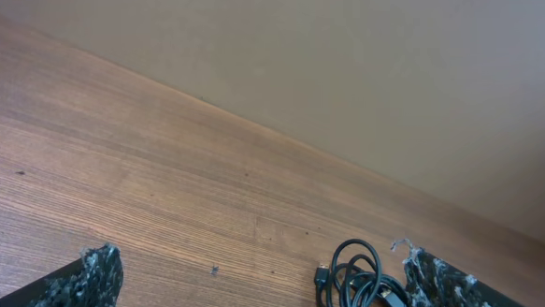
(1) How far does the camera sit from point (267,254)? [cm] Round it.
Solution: 35 cm
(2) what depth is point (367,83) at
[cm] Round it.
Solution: 60 cm
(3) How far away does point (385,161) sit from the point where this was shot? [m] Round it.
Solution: 0.70 m
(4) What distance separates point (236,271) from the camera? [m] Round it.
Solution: 0.31 m
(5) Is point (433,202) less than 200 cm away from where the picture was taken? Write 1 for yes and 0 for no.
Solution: 1
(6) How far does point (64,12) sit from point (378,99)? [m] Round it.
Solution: 0.60 m
